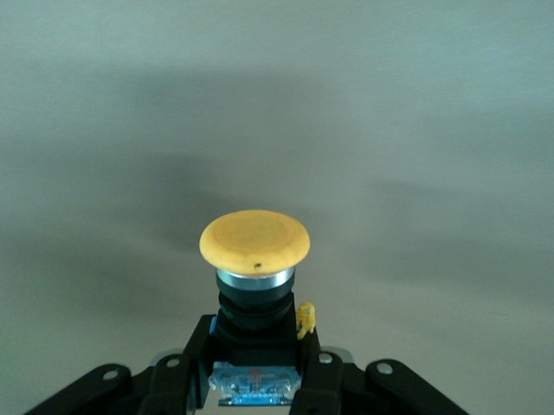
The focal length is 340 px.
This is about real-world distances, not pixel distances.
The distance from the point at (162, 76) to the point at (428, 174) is 21.1 cm.
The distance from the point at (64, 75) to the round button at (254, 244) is 23.2 cm.
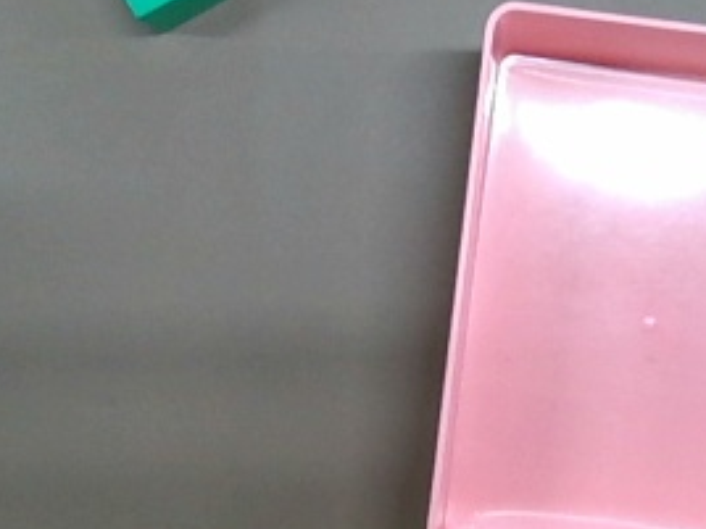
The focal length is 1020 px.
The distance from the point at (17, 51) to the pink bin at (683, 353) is 44.2 cm.
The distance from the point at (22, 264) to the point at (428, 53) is 28.0 cm.
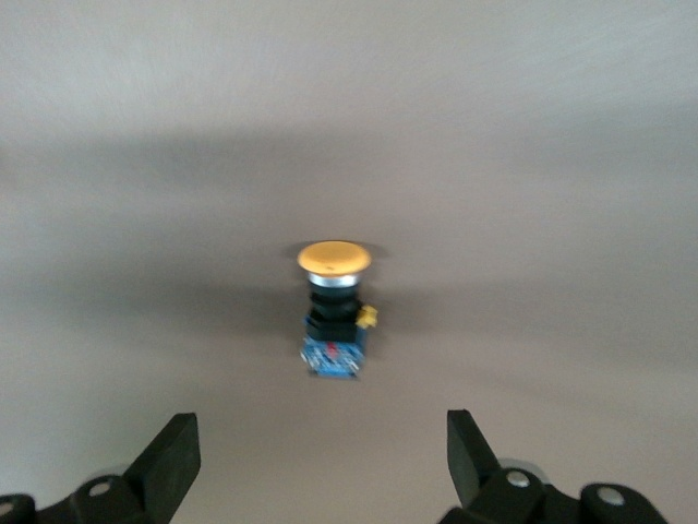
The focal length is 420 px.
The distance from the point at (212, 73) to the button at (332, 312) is 15.4 cm.
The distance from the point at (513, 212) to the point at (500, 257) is 2.9 cm.
